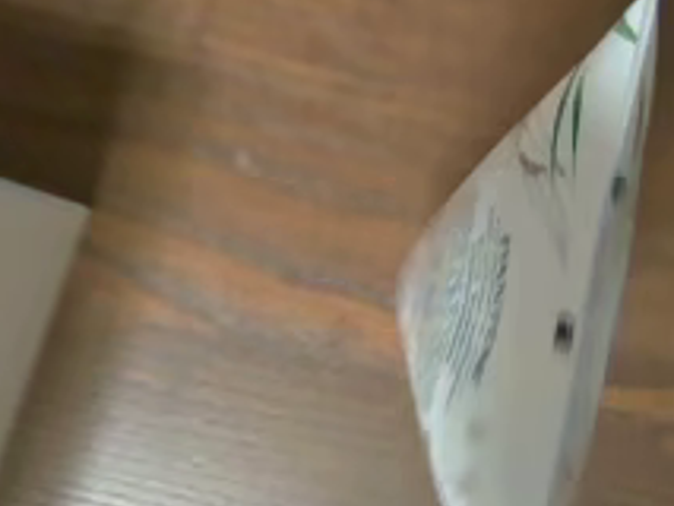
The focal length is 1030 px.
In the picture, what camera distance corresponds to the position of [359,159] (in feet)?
1.045

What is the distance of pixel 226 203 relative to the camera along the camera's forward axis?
1.057 ft

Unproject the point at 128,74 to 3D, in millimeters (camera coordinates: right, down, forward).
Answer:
(-66, -57, 326)

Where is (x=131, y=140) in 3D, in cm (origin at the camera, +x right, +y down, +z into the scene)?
(-6.4, -3.6, 32.5)

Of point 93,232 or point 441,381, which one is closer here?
point 441,381

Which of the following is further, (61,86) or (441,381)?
(61,86)

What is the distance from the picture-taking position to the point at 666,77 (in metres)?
0.310

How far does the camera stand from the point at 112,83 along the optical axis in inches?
12.83

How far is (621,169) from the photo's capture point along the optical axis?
113mm

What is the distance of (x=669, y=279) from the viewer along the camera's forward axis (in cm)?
30.9

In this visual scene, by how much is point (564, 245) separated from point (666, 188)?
0.670ft

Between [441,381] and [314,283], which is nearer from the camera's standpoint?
[441,381]

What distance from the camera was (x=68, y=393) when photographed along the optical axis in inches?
12.83

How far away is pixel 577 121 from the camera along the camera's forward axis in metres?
0.124

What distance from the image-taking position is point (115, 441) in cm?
32.4

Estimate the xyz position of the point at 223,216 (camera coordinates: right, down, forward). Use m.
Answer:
(-0.035, -0.012, 0.322)

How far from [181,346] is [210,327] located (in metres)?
0.010

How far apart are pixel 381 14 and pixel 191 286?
103mm

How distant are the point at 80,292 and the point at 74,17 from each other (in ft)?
0.287

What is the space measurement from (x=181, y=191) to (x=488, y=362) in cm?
20.0

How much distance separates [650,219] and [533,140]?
184 mm
